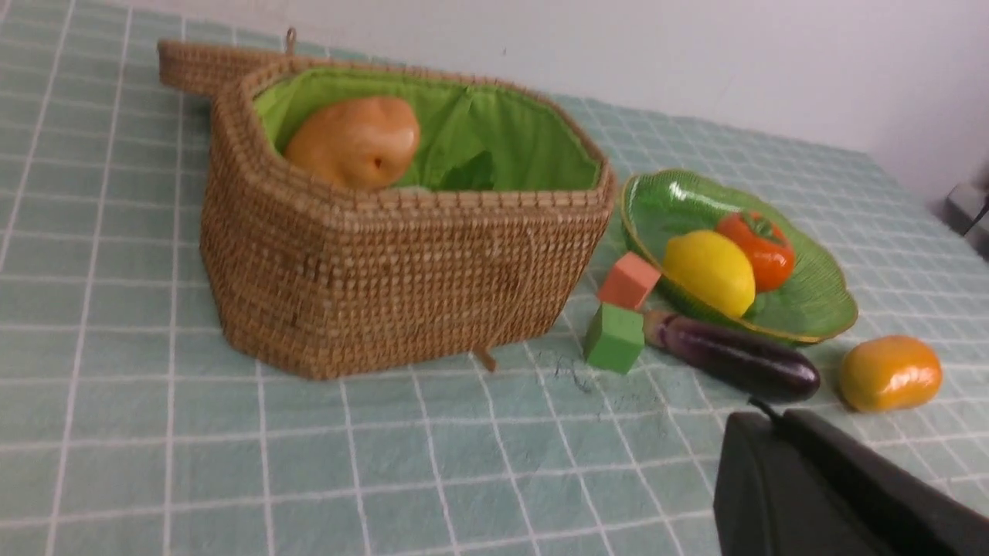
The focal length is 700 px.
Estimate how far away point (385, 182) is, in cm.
47.7
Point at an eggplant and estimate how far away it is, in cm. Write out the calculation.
Location: (753, 364)
Endpoints: (721, 380), (739, 330)
Apparent span = √((739 - 721)² + (380 - 330)²) = 53 px
Actual span ≈ 4.2 cm
Distance = focal length · actual span / apparent span = 700 · 4.2 / 53 = 55.5 cm
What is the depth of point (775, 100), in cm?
101.0
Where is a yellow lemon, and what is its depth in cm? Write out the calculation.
Location: (705, 263)
Endpoints: (670, 238), (754, 297)
Apparent span = √((754 - 670)² + (297 - 238)²) = 103 px
Actual span ≈ 8.7 cm
Distance = focal length · actual span / apparent span = 700 · 8.7 / 103 = 59.1 cm
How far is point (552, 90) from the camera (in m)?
0.896
